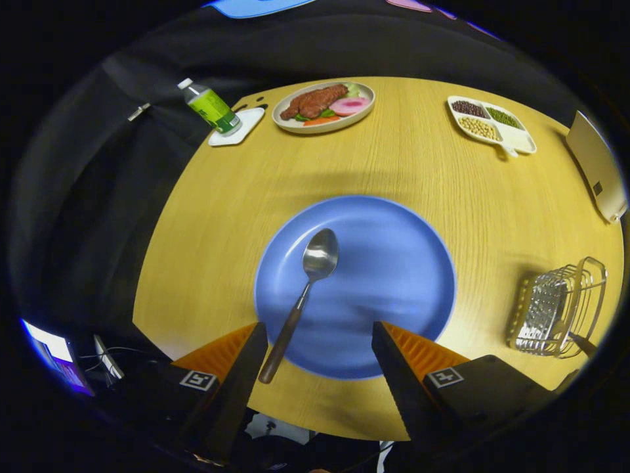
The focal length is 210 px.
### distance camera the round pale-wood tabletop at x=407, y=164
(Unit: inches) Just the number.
10.0

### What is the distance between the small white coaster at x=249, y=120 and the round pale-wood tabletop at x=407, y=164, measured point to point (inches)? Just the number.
15.2

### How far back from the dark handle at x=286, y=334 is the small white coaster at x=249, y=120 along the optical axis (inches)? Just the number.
8.9

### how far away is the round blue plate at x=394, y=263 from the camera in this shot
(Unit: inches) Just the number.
8.2

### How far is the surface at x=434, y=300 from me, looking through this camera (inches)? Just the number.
6.9

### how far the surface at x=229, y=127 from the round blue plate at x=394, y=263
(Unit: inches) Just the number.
18.3

